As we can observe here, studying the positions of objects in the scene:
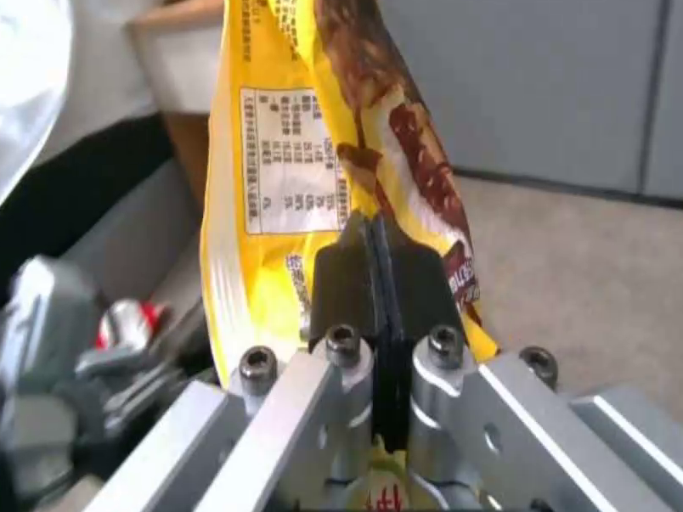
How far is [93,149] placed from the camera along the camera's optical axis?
34.99 inches

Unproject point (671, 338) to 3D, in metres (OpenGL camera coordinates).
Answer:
(0.475, -0.089, -0.603)

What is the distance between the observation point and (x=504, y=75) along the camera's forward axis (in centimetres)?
82.4

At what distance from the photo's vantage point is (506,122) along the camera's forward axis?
87.7 centimetres

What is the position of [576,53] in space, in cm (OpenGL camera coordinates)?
(41.9, 27.3, -73.1)

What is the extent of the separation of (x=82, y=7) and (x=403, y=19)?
2.216ft

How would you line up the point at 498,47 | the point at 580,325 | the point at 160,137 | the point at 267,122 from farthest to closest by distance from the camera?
the point at 160,137 → the point at 498,47 → the point at 580,325 → the point at 267,122

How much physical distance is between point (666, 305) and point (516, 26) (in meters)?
0.433

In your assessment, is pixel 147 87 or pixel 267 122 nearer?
pixel 267 122

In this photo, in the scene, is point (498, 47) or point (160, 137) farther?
point (160, 137)

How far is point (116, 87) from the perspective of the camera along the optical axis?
904 millimetres

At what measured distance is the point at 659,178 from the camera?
2.516 feet

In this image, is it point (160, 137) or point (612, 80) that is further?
point (160, 137)

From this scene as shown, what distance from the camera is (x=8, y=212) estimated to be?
2.542 feet

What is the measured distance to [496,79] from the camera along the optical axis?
2.745ft

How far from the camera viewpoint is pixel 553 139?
84.0 cm

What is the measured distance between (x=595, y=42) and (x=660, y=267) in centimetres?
30.3

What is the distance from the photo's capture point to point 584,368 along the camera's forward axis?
0.613 m

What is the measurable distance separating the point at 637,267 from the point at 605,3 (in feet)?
1.087

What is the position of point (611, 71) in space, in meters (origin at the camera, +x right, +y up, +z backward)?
(0.470, 0.242, -0.716)

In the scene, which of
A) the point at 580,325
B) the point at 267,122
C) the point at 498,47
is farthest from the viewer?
the point at 498,47

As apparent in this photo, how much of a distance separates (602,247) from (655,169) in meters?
0.156

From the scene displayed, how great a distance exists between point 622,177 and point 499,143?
237 millimetres
